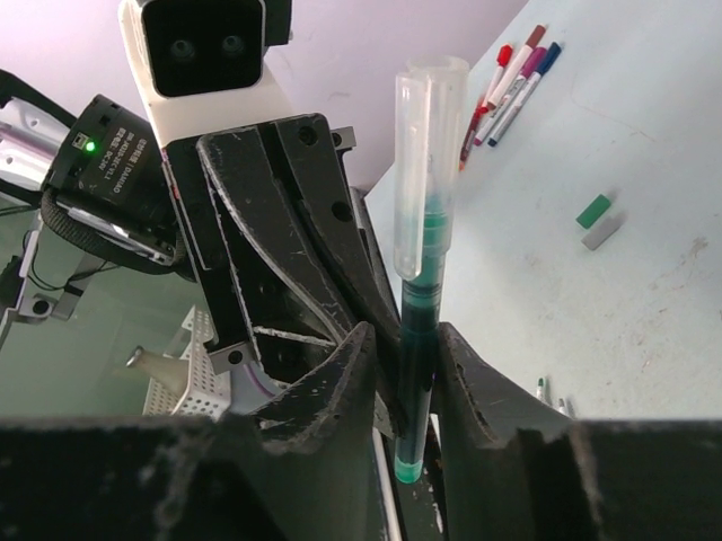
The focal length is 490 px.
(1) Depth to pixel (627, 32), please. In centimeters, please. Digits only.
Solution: 46.9
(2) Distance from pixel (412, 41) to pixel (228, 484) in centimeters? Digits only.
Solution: 81.6
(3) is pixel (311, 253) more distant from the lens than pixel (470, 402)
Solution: Yes.
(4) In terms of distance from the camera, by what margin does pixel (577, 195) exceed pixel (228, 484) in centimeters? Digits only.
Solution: 38.4
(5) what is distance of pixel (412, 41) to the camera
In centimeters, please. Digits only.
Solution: 76.0
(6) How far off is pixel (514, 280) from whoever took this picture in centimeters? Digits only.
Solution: 44.7
